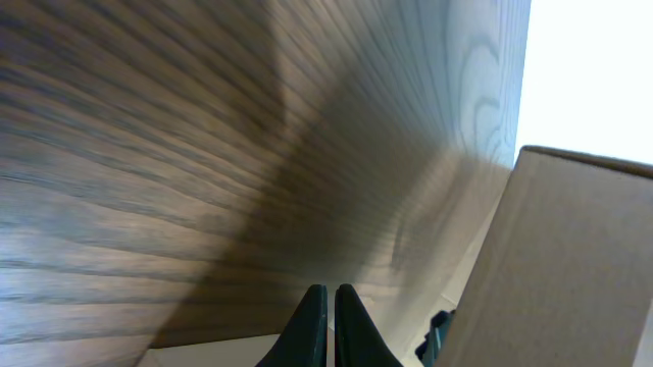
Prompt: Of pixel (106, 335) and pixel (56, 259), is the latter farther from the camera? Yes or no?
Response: No.

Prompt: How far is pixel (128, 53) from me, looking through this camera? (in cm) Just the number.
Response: 8.0

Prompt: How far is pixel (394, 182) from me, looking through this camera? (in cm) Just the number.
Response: 26.0

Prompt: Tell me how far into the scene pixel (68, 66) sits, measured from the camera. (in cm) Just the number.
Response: 7.3

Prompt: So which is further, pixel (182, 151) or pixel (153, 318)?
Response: pixel (153, 318)

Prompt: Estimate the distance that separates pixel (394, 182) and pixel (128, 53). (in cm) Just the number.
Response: 20.8

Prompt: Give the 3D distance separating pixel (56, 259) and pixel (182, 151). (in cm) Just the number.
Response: 4.4

